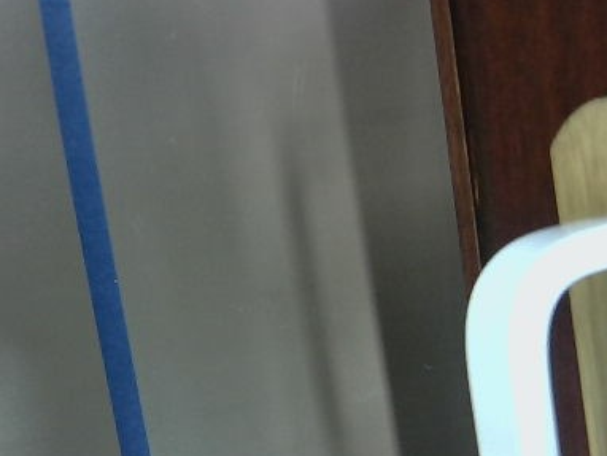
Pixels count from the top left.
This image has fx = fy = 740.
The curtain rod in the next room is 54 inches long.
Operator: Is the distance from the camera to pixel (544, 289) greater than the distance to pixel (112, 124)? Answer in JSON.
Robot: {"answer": false}
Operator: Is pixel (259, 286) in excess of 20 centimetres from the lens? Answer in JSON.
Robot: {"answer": true}
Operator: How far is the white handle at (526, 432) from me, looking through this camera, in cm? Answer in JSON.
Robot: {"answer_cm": 13.0}
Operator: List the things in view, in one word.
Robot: Surface, stripe, wood, curve
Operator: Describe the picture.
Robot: A close view of a grey surface with a blue stripe, beside dark reddish-brown wood, a pale wooden piece and a curved white object.
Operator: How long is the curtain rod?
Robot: 54 inches
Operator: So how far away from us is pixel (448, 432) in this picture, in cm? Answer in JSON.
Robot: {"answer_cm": 30.2}
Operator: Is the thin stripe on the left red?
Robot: No, it's blue.
